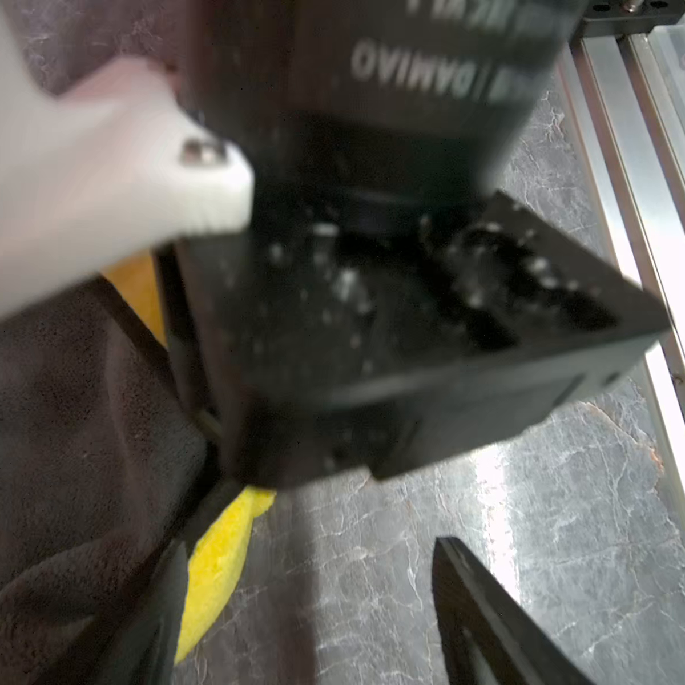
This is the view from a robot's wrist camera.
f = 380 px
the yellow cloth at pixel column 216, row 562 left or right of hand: left
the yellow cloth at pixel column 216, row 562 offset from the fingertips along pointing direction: 0.015 metres
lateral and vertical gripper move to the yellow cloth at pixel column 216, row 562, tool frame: 0.029 metres left, 0.024 metres down
